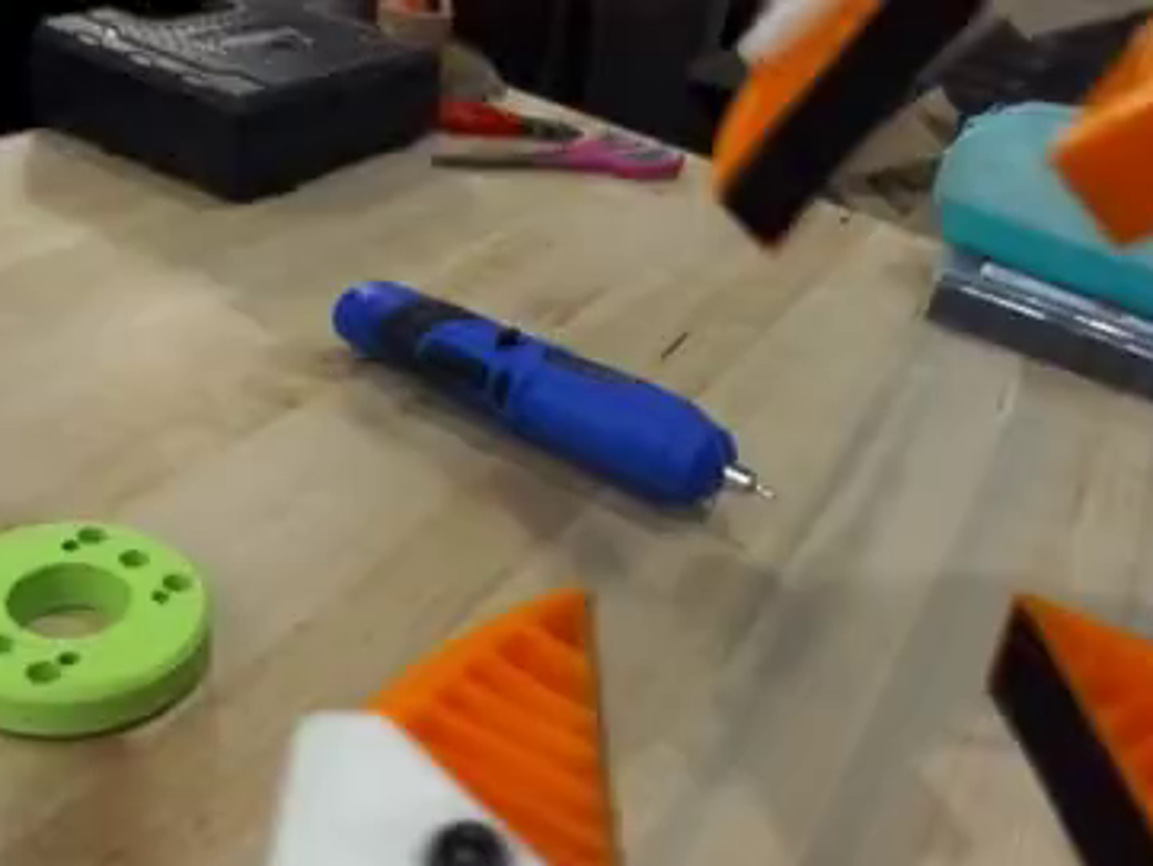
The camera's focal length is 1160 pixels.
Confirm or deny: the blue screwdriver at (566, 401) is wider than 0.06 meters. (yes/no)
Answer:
no
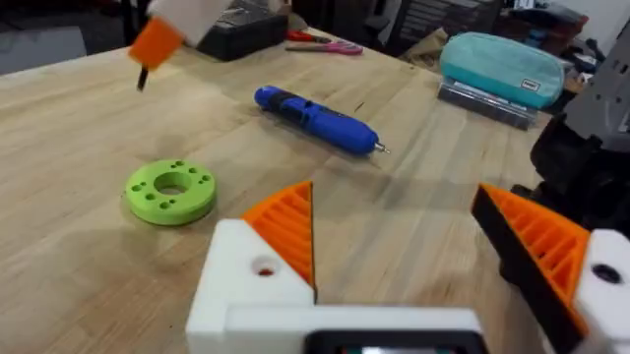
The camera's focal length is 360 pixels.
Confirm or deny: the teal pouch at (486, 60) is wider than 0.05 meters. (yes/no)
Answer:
yes
